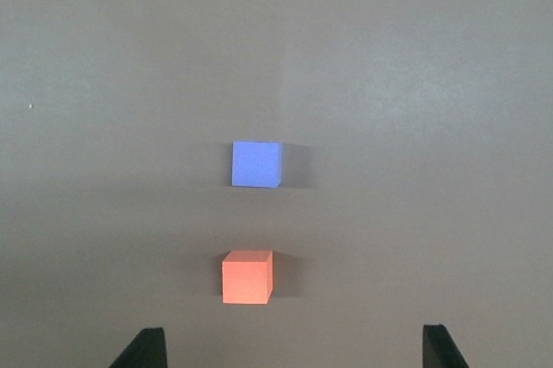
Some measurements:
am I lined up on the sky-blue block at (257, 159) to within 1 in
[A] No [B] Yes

A

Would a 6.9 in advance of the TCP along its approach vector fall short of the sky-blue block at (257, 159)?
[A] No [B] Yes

B

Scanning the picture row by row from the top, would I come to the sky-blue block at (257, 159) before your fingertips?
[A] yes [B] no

A

